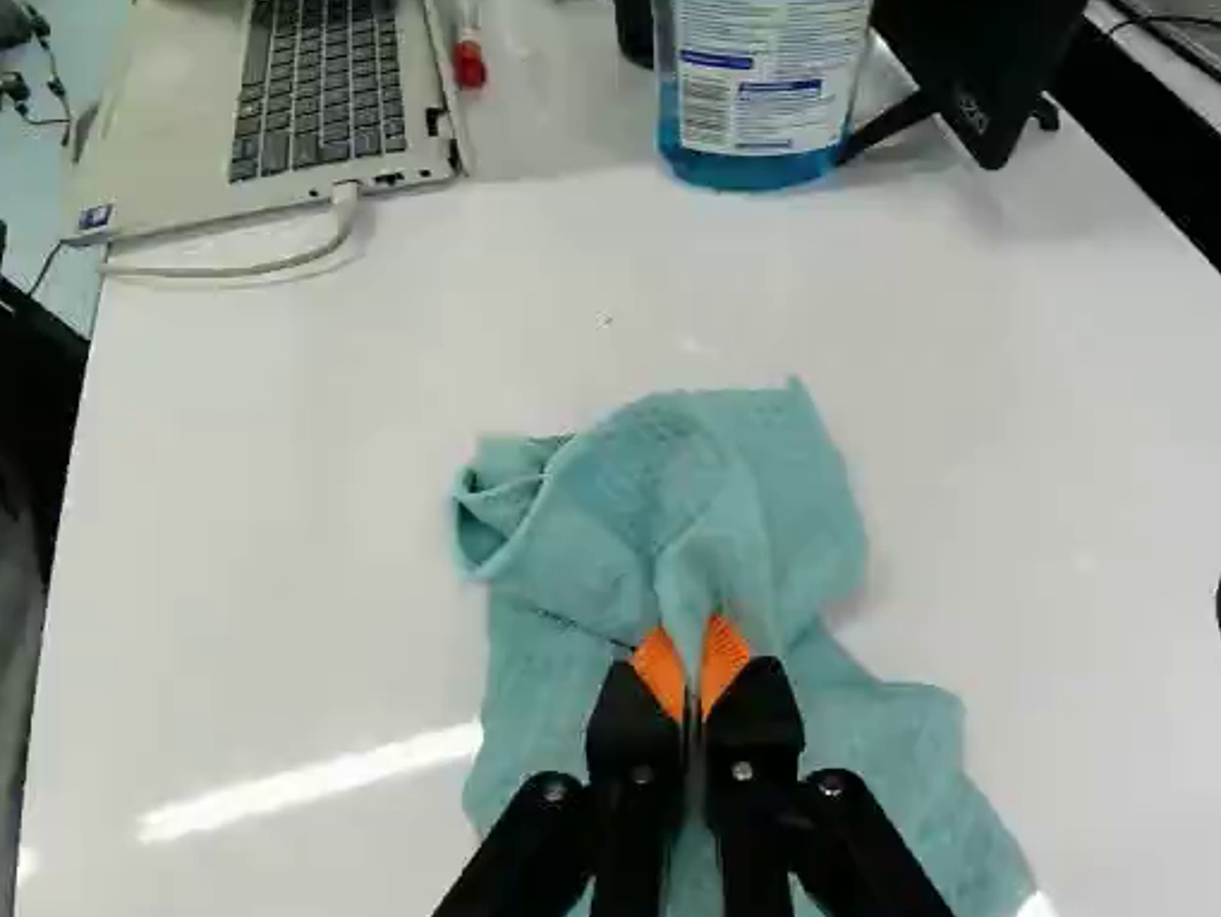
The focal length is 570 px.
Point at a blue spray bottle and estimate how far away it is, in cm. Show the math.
Position in the image: (764, 70)
Endpoints: (657, 69), (858, 69)
Span in pixels = 858 − 657 = 201 px
Actual span ≈ 10.3 cm
Distance = focal length × actual span / span in pixels = 570 × 10.3 / 201 = 29.2 cm
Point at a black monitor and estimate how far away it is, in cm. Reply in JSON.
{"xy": [985, 32], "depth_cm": 26.3}
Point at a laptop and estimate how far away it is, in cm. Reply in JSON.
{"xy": [312, 70], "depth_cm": 36.3}
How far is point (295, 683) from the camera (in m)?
0.214
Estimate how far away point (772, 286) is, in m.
0.308
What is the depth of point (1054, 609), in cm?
23.2
